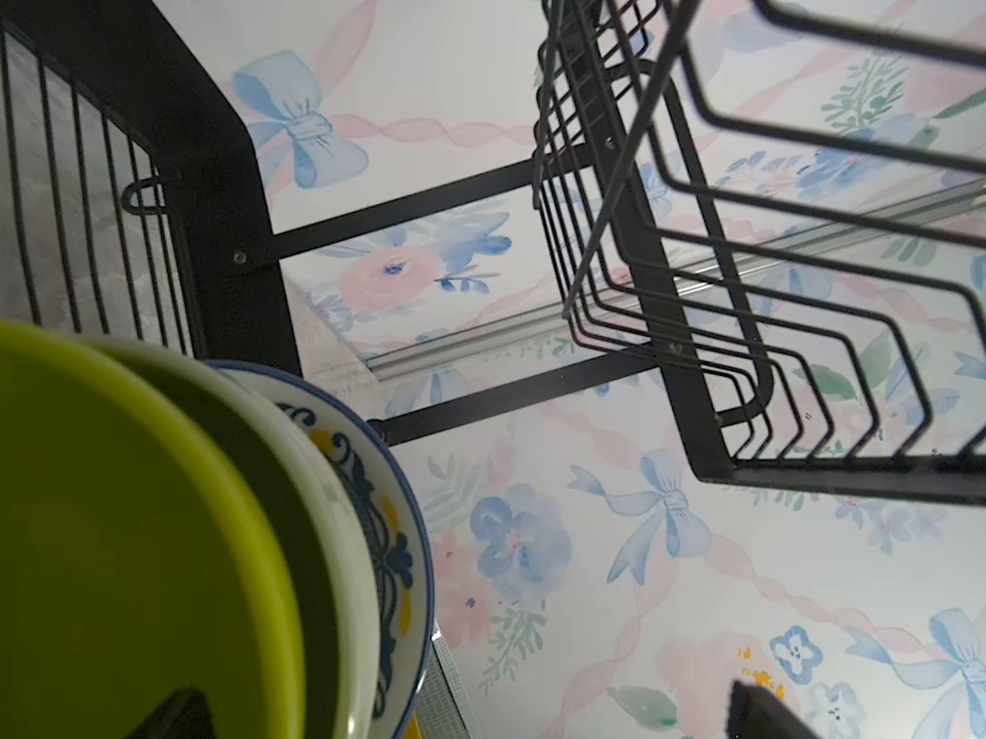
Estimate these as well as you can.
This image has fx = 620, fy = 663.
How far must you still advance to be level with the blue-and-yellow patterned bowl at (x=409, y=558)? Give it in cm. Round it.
6
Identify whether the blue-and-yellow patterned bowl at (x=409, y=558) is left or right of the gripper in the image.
left
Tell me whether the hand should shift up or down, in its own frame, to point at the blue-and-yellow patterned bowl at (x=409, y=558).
down
